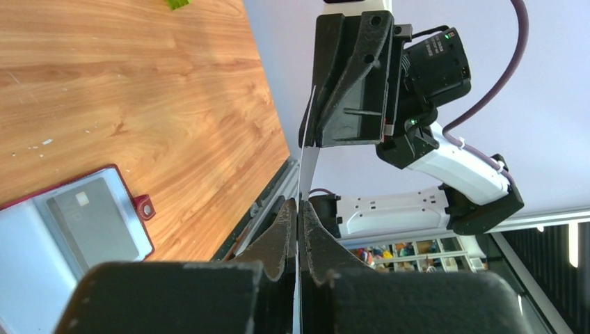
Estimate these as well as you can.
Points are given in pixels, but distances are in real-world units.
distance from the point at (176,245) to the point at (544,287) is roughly 559.8 cm
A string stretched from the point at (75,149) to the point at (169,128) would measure 13.2 cm.
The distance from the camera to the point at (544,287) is 428.2 cm.
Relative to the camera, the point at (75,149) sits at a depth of 26.7 cm.
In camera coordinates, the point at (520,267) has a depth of 482.4 cm.
